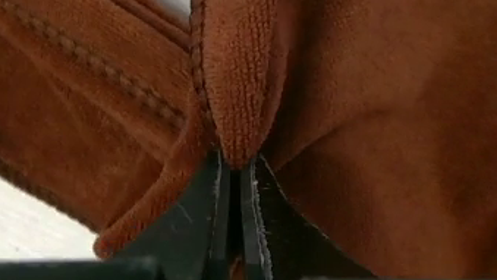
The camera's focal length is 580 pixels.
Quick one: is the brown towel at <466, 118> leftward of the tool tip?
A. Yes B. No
B
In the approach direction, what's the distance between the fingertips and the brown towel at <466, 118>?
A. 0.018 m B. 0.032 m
A
